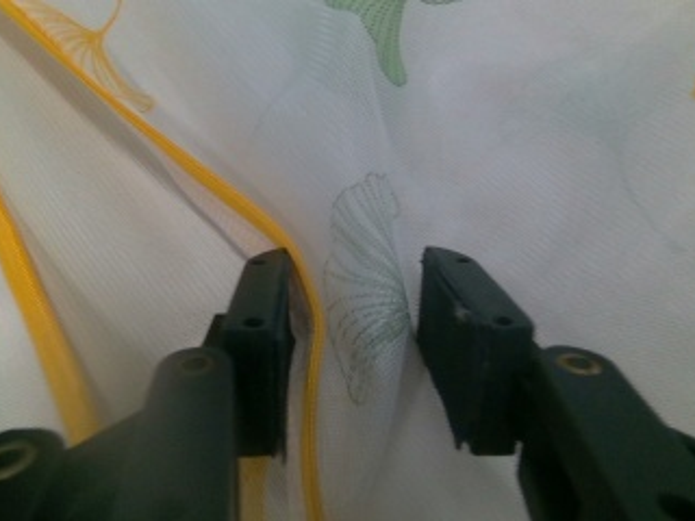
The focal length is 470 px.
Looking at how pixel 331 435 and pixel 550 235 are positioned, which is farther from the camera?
pixel 550 235

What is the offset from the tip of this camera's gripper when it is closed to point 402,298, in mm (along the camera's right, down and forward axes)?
(11, 2, -8)

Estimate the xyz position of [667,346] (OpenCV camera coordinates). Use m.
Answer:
(0.076, 0.020, 0.118)

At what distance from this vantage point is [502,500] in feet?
0.33

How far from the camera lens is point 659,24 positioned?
14.3cm

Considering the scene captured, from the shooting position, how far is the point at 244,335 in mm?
72

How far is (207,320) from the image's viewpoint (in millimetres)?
98

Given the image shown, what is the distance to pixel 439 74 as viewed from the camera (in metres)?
0.13

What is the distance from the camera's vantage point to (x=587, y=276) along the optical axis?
0.391 ft

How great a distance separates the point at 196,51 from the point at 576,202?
4.09 inches

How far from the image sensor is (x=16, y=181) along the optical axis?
0.348ft

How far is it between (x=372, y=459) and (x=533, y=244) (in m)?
0.06

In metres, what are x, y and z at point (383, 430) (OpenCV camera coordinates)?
(0.007, 0.035, 0.098)

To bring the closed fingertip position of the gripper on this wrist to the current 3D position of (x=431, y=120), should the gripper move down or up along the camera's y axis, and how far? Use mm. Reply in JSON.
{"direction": "up", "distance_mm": 43}

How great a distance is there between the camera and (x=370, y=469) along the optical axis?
0.321ft

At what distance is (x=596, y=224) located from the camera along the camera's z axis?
122 mm

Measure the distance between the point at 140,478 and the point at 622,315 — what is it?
11.3cm

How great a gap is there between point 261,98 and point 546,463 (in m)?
0.10

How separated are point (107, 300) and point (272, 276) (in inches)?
1.51

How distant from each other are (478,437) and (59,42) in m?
0.14

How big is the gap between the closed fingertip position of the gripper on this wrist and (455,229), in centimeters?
3.0

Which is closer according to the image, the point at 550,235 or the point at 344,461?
the point at 344,461

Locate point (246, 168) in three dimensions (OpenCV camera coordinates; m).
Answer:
(-0.024, -0.022, 0.110)

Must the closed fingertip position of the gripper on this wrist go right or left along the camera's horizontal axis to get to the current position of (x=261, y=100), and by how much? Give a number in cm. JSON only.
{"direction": "left", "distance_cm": 2.2}
